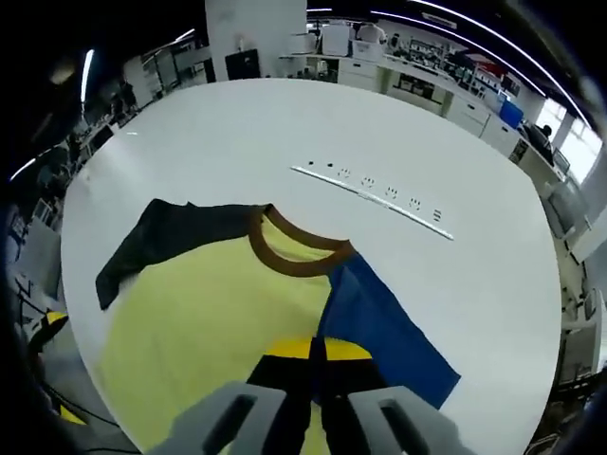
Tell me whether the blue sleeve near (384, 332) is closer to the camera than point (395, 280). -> Yep.
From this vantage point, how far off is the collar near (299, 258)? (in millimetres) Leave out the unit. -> 240
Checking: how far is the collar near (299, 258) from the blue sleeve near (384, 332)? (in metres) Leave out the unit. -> 0.130
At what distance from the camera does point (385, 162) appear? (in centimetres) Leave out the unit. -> 34.8
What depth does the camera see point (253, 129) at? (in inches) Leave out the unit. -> 16.4
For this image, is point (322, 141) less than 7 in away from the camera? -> Nope.
